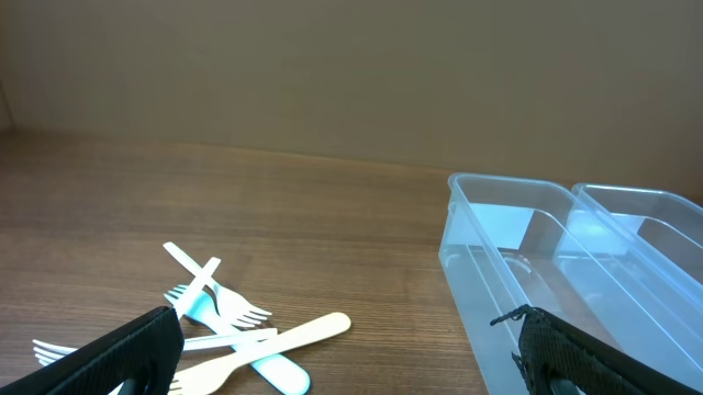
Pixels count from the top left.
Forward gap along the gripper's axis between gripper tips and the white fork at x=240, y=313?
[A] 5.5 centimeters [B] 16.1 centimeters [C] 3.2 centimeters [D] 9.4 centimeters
[B] 16.1 centimeters
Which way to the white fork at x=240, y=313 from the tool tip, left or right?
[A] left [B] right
[A] left
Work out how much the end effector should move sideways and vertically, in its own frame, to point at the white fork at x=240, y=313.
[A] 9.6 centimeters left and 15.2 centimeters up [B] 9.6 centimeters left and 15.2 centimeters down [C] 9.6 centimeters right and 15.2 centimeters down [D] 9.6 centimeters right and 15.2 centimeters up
[B] 9.6 centimeters left and 15.2 centimeters down
